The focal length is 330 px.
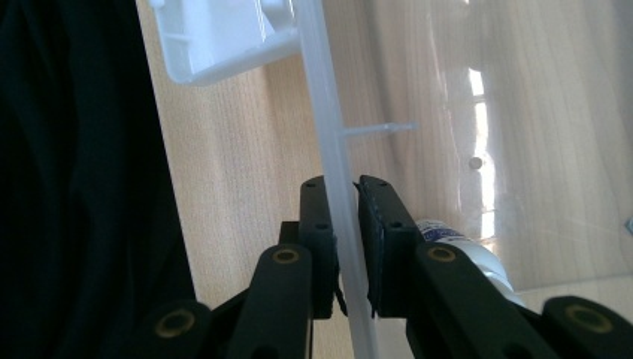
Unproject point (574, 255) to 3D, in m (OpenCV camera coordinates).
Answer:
(0.136, 0.040, 0.170)

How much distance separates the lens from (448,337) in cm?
5.2

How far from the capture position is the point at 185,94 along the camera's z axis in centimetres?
16.8

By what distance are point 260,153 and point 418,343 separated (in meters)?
0.124

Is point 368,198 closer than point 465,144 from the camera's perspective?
Yes

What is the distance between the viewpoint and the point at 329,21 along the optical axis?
0.537 feet

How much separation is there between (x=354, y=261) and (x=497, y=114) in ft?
0.454

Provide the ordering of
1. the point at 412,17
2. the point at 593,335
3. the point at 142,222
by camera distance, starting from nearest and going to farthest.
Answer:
the point at 593,335, the point at 412,17, the point at 142,222

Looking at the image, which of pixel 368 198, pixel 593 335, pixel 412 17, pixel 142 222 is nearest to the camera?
pixel 593 335

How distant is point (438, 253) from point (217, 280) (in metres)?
0.139

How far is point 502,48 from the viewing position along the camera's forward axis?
0.162m

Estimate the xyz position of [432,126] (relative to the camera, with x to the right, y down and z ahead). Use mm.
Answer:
(60, -27, 166)

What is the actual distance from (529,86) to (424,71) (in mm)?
53

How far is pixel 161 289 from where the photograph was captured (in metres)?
0.214

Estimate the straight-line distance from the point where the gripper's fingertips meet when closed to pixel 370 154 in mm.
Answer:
62

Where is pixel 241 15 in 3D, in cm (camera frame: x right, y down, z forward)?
(-2.1, -4.6, 9.1)

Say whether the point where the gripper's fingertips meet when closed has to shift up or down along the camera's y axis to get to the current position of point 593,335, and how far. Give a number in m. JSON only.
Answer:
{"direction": "down", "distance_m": 0.016}

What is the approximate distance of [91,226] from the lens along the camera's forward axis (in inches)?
7.06

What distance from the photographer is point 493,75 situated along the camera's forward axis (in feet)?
0.535

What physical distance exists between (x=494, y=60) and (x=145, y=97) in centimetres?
18.9

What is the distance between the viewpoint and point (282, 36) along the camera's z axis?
0.261 ft

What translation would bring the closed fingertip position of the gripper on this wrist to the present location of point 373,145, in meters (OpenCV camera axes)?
(0.021, -0.024, 0.055)

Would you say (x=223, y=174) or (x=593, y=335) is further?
(x=223, y=174)

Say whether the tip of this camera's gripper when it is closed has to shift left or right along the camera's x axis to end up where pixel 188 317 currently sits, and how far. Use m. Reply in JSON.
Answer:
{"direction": "left", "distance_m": 0.030}

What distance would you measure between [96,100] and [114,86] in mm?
12

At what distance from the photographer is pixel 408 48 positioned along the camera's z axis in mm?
163
